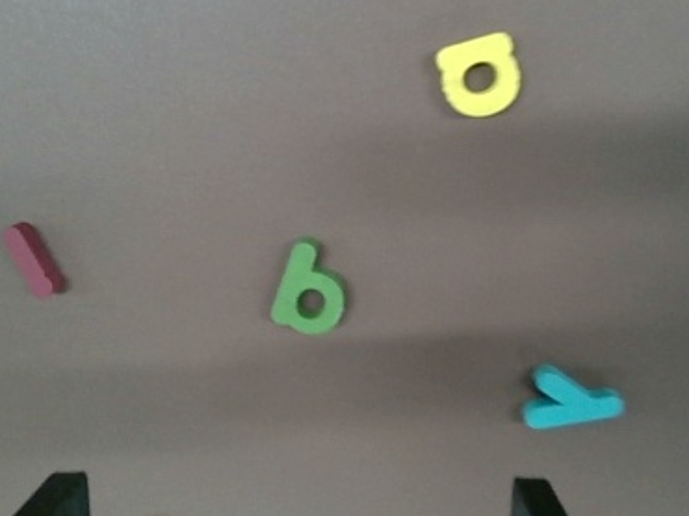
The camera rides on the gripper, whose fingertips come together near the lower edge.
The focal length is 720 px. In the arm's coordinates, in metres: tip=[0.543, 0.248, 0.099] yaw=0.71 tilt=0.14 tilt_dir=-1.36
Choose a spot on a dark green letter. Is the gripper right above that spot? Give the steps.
Dark green letter: pixel (309, 288)
Where the gripper would land: (341, 325)
Offset right in the picture: about -0.011 m
Offset up in the picture: about 0.016 m
Picture right, in the arm's axes = (cos(yaw), sin(yaw)) = (cos(0.71), sin(0.71)) = (0.758, 0.652)
Picture up, in the arm's axes = (-sin(yaw), cos(yaw)) = (-0.652, 0.758)
Move = offset right * picture right + offset up * picture up = -0.011 * (0.758, 0.652) + 0.016 * (-0.652, 0.758) = (-0.019, 0.005) m
New position = tip + move = (0.543, 0.248) + (-0.019, 0.005) = (0.524, 0.253) m
Distance to move = sqrt((-0.019)^2 + 0.005^2) = 0.01965 m
Lined up (within 0.02 m)? 0.01965 < 0.02, so yes
